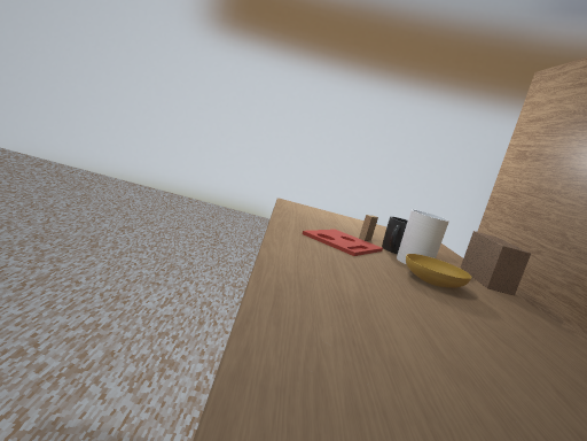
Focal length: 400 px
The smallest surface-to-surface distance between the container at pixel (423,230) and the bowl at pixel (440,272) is 0.7 in.
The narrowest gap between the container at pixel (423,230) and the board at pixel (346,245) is 1.4 in.
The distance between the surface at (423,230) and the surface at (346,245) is 6.5 in.
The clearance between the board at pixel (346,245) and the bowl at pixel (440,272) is 3.5 in.
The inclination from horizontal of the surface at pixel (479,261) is 90°.
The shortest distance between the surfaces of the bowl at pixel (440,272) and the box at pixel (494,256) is 3.8 in.
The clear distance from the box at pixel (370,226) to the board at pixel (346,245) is 1.4 in.
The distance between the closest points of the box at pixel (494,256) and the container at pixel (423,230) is 4.2 in.
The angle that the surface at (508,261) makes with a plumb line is 0°.
